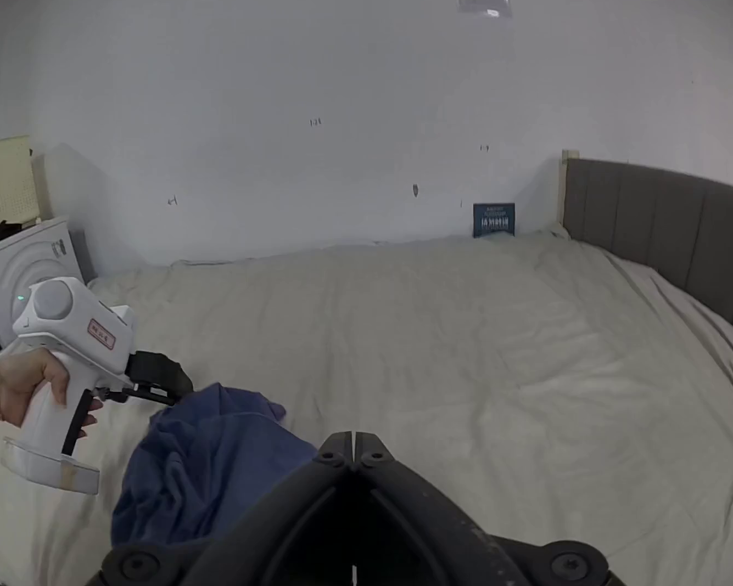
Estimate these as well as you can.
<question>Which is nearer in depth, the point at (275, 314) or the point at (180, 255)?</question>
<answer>the point at (275, 314)</answer>
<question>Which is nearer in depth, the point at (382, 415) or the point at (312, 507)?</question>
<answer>the point at (312, 507)</answer>
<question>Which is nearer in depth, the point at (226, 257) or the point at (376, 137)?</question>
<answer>the point at (376, 137)</answer>
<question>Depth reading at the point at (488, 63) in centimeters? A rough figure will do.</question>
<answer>89 cm</answer>
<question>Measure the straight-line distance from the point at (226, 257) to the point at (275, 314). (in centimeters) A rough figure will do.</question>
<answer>70 cm</answer>
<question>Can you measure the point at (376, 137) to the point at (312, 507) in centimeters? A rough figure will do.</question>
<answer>113 cm</answer>
